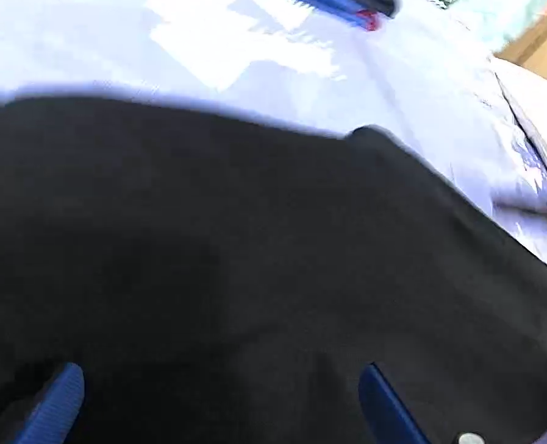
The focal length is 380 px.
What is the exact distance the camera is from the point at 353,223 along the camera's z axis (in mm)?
205

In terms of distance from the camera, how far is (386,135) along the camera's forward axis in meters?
0.272

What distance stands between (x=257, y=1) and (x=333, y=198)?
25.6 cm

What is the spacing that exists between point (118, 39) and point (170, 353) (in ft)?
0.685

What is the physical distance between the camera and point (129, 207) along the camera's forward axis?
5.40 inches

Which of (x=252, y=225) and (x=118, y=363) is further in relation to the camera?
(x=252, y=225)

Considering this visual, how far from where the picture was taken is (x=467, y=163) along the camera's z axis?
0.398 m

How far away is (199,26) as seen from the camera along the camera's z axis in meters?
0.269

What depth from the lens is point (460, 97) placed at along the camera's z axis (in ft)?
1.747

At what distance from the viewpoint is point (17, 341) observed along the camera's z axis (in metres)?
0.093

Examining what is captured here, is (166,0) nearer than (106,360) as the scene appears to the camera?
No

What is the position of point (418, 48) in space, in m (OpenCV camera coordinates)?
(0.235, -0.275, 0.517)

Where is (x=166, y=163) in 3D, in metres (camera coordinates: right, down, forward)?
(-0.045, -0.026, 0.156)

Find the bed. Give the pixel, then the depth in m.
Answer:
(37,34), 0.188 m

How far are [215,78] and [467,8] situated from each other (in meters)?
0.843

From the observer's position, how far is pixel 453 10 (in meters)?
0.731

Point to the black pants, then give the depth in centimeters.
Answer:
(171, 302), 13.2 centimeters

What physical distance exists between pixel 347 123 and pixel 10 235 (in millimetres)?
252

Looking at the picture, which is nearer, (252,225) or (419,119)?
(252,225)
